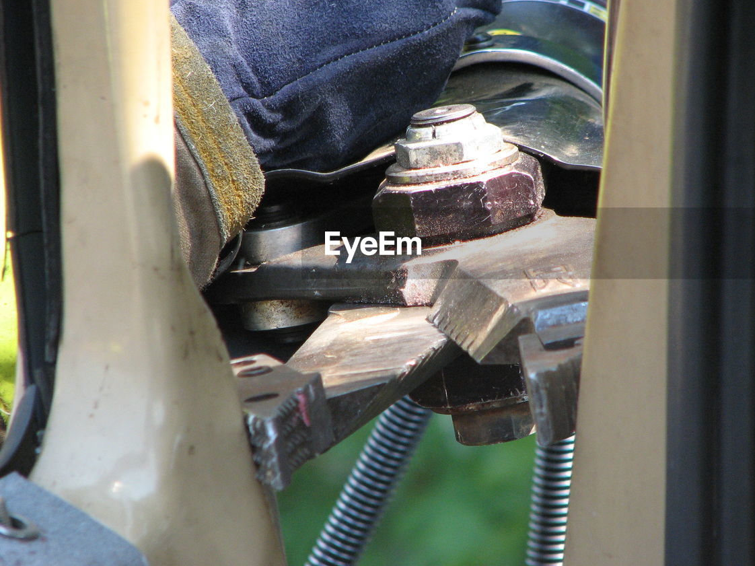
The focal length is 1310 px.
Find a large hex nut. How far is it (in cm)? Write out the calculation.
Location: (463, 203)
Endpoints: (375, 219), (544, 190)
Size in the image = sqrt((544 - 375)^2 + (219 - 190)^2) = 171 px
Actual size: about 6.2 cm
Distance = focal length * actual size / size in the image = 1310 * 6.2 / 171 = 47.5 cm
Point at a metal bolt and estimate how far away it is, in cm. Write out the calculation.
Location: (447, 138)
Endpoints: (394, 147), (498, 128)
Size in the image = sqrt((498 - 394)^2 + (147 - 128)^2) = 106 px
Actual size: about 3.9 cm
Distance = focal length * actual size / size in the image = 1310 * 3.9 / 106 = 48.2 cm
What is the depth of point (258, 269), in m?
0.50
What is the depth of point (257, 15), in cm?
48.1
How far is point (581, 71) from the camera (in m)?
0.61
